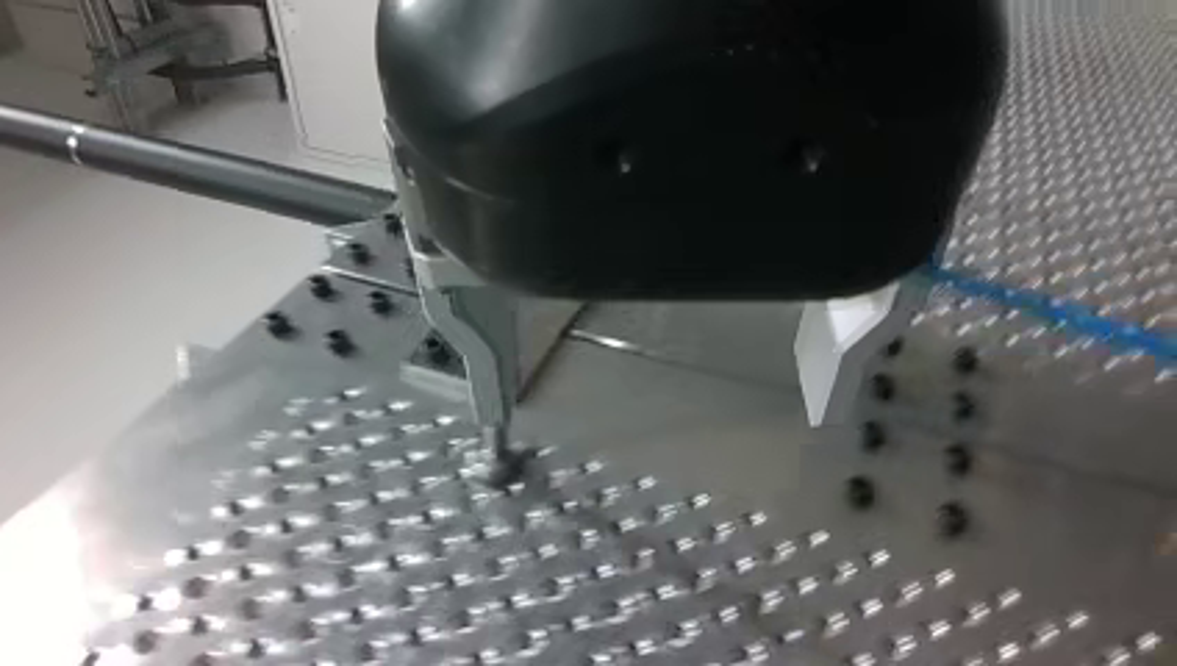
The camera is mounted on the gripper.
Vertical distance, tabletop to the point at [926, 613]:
0 cm
